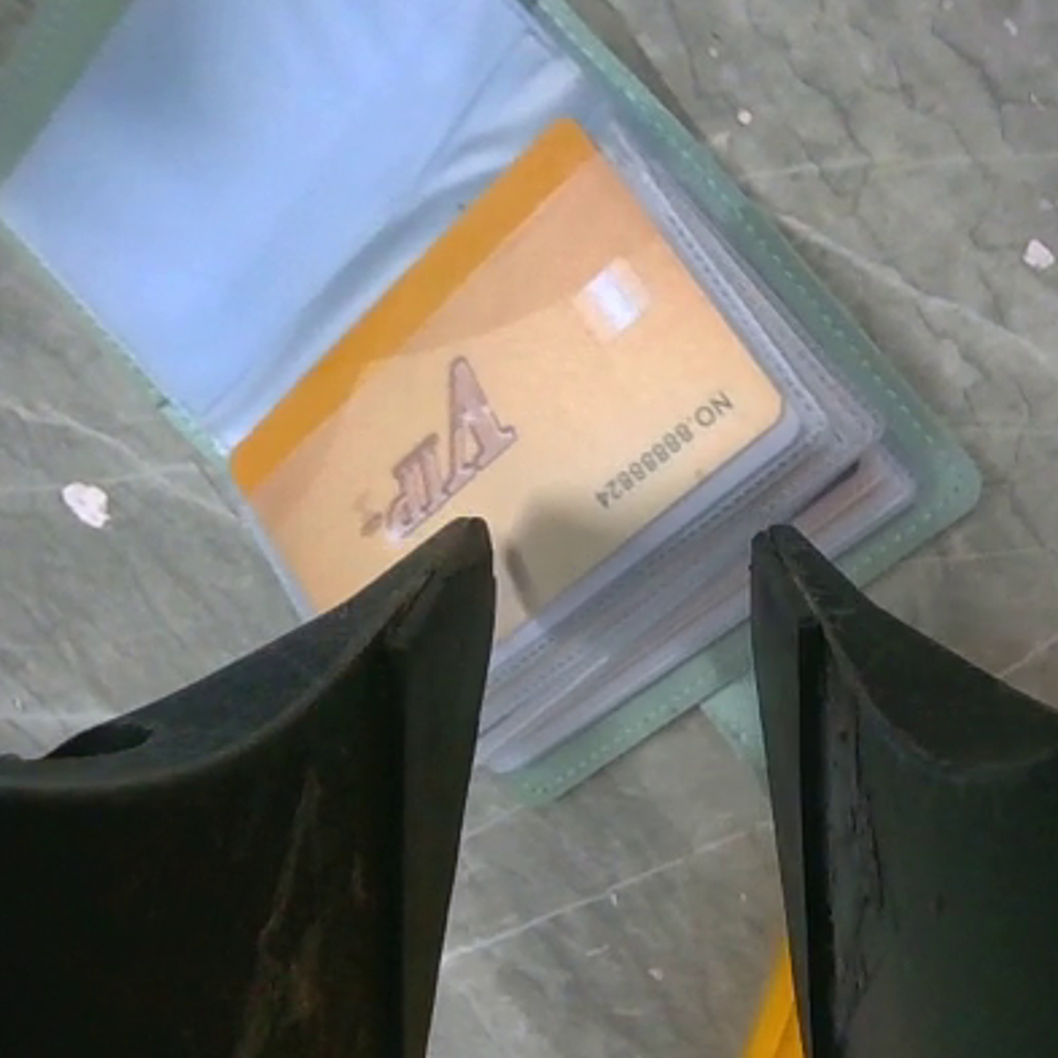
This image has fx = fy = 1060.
I need the width of the credit card. I need it in inches. Use a full sentence.
The true width of the credit card is 2.1 in.
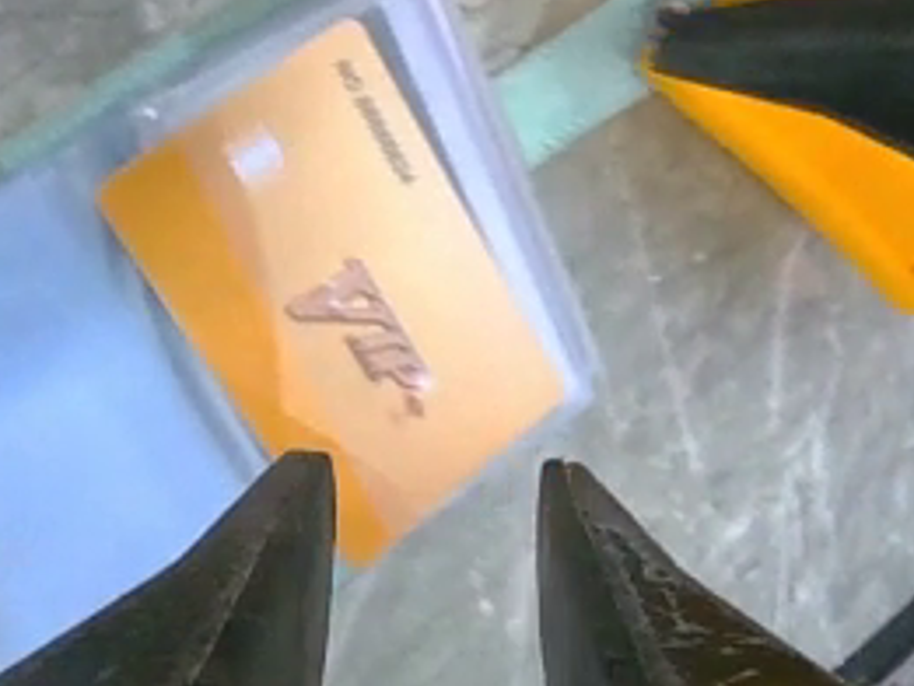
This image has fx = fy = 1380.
I need the width of the orange credit card. I need it in inches. Use a full sentence.
The true width of the orange credit card is 2.1 in.
